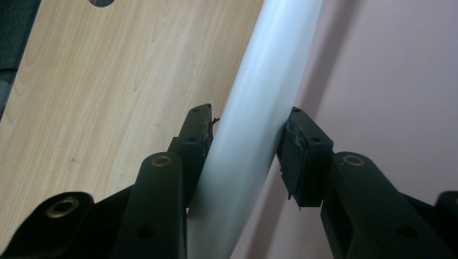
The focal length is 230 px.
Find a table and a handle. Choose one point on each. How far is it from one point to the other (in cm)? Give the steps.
Table: pixel (108, 81), depth: about 33.7 cm
Handle: pixel (254, 124), depth: about 8.5 cm
Difference in the image plane: about 19.5 cm
Depth difference = 33.7 - 8.5 = 25.2 cm
Straight-line distance = sqrt(difference in the image plane^2 + depth difference^2) = sqrt(19.5^2 + 25.2^2) = 31.9 cm
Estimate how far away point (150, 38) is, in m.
0.334
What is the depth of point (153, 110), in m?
0.332
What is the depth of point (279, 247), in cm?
21.5
